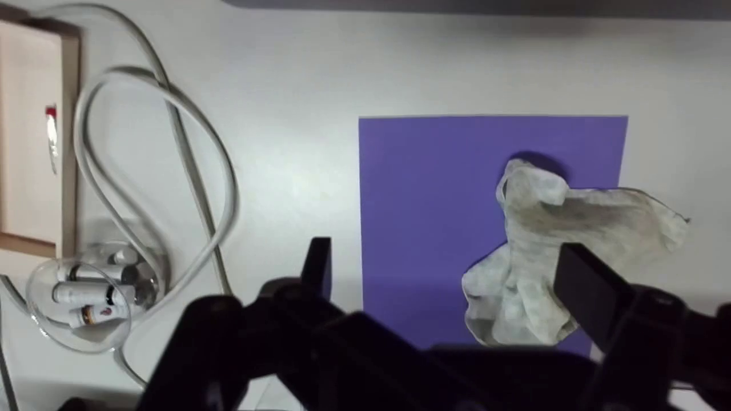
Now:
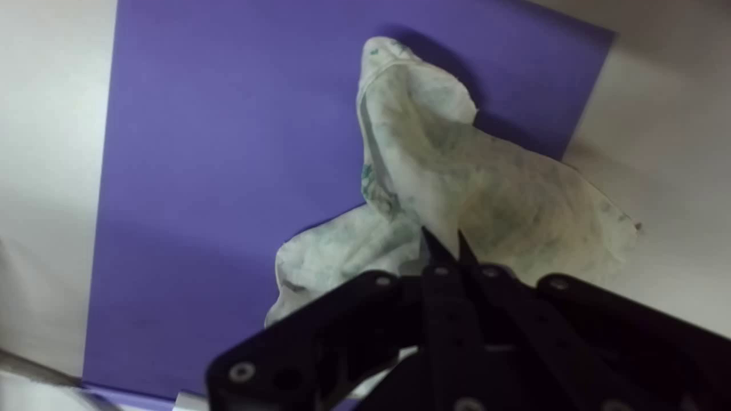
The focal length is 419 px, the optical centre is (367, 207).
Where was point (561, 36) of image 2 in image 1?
[596, 126]
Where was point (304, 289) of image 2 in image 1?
[480, 297]
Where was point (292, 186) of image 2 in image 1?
[461, 242]
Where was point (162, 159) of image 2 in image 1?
[391, 245]
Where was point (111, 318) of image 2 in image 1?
hidden
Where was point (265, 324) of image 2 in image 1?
[462, 322]
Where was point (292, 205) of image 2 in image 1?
[463, 252]
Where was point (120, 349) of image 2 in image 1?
hidden
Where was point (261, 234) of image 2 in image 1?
[450, 272]
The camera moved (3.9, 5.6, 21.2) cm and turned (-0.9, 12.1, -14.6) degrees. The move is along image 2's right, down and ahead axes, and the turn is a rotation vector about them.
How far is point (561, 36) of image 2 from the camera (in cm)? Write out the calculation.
Match in image 1: (596, 126)
Lens distortion: small
Corrected for the turn = (596, 126) rotated by (0.9, -12.1, 14.6) degrees = (505, 171)
Shift in y = 171 - 36 = 135 px
Pixels from centre = 171 - 207 = -36 px
Depth = (focal length * move down - pixels from centre * move ahead) / shift = (419 * 5.6 - (-36) * 21.2) / 135 = (2346.4 - (-763.2)) / 135 = 3109.6 / 135 = 23.0 cm
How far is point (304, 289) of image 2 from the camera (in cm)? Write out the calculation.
Match in image 1: (480, 297)
Lens distortion: small
Corrected for the turn = (480, 297) rotated by (0.9, -12.1, 14.6) degrees = (365, 302)
Shift in x = 365 - 304 = 61 px
Pixels from centre = 365 - 367 = -2 px
Depth = (focal length * move right - pixels from centre * move ahead) / shift = (419 * 3.9 - (-2) * 21.2) / 61 = (1634.1 - (-42.4)) / 61 = 1676.5 / 61 = 27.5 cm
